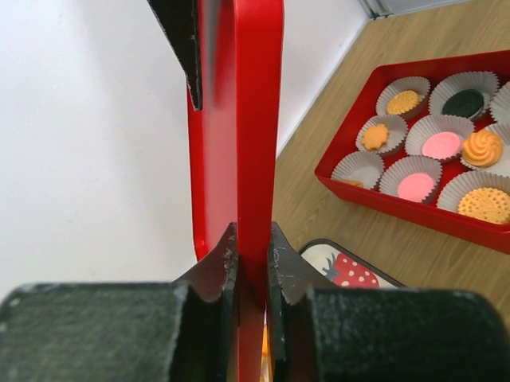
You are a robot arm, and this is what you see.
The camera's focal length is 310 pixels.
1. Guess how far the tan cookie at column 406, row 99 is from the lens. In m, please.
Depth: 0.449 metres.
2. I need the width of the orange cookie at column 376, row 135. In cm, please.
Maybe 4.1 centimetres.
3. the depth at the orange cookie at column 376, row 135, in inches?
Its depth is about 18.1 inches.
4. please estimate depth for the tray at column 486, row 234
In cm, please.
About 28.6 centimetres.
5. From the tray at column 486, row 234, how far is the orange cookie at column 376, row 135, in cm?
That's roughly 21.6 centimetres.
